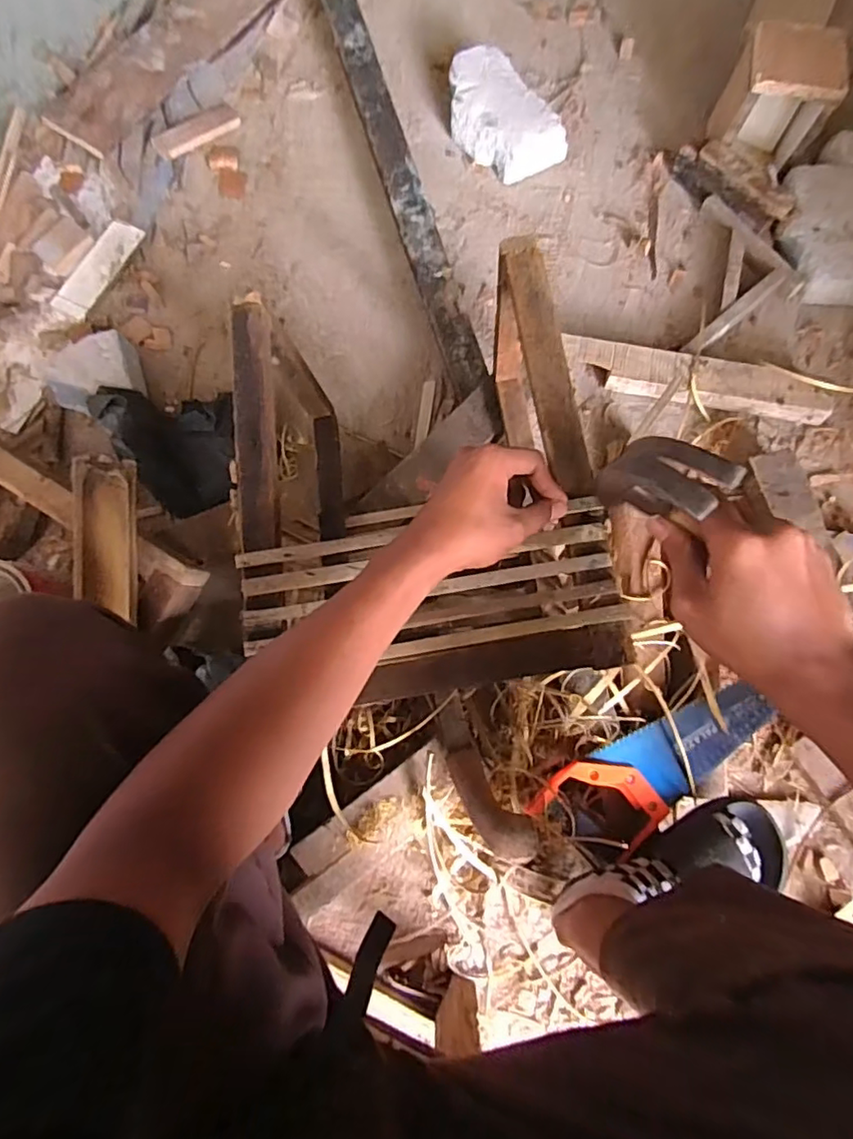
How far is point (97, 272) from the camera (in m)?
0.903
